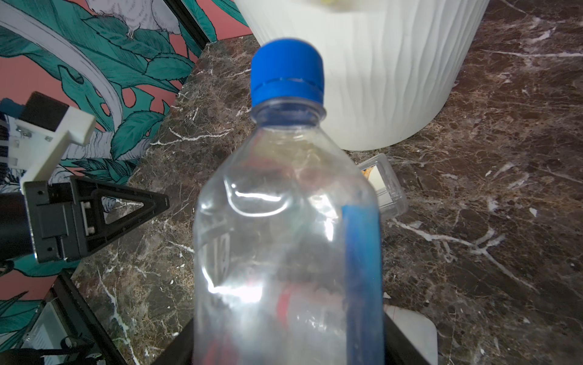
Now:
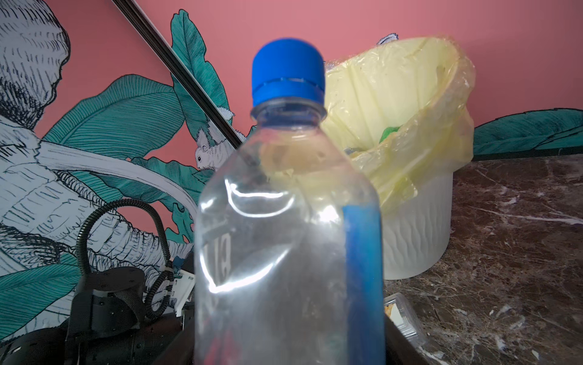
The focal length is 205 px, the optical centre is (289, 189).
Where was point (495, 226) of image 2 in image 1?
[513, 72]
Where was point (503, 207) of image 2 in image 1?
[529, 46]
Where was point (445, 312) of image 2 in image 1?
[430, 179]
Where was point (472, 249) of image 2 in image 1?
[477, 103]
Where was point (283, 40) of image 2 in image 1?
moved
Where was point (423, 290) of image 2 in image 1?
[406, 158]
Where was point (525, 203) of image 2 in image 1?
[561, 36]
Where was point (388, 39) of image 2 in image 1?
out of view
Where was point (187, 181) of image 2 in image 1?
[75, 30]
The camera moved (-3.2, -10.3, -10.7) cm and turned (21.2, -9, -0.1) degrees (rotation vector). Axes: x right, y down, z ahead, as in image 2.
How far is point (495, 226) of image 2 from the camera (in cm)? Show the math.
In image 1: (513, 72)
Lens distortion: small, but non-square pixels can throw off triangulation
Depth by eye ≈ 35.0 cm
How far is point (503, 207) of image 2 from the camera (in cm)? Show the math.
In image 1: (529, 46)
Lens distortion: small, but non-square pixels can throw off triangulation
Depth by eye ≈ 36.0 cm
